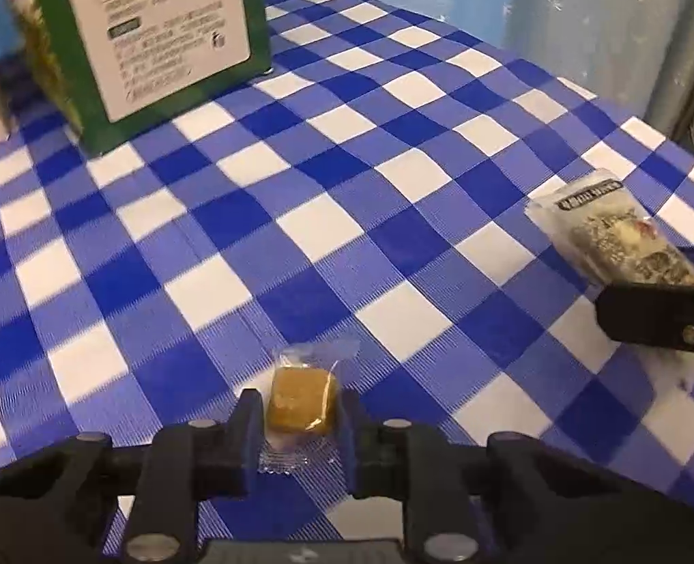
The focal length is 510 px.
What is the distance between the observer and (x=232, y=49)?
0.269 m

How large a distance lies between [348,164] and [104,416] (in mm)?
159

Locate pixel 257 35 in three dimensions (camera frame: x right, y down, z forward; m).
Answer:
(-0.051, -0.147, 0.277)

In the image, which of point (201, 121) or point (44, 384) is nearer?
point (44, 384)

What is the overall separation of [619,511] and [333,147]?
0.722 feet

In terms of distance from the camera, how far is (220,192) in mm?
231

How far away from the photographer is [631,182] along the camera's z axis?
0.825 feet

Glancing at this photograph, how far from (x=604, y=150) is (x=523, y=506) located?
25.6 centimetres

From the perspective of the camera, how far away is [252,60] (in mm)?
285

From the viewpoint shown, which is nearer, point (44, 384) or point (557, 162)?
point (44, 384)

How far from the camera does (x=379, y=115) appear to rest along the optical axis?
27.2cm

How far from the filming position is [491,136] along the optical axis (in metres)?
0.262

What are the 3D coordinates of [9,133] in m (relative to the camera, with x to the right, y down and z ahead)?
(-0.217, -0.098, 0.269)

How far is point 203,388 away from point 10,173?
0.189 m

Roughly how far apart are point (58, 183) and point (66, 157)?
0.024 meters

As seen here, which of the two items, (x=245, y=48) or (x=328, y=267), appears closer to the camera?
(x=328, y=267)

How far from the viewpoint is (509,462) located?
85mm

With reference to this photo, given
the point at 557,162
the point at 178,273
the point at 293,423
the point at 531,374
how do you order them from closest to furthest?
the point at 293,423 → the point at 531,374 → the point at 178,273 → the point at 557,162

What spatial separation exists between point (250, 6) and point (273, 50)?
0.201ft

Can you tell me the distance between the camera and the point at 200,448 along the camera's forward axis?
9.4 cm

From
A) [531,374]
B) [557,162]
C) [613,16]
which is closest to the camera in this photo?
[531,374]

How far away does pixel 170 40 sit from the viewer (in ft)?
0.780

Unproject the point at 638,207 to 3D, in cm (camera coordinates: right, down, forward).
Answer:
(11.0, -2.7, 16.7)
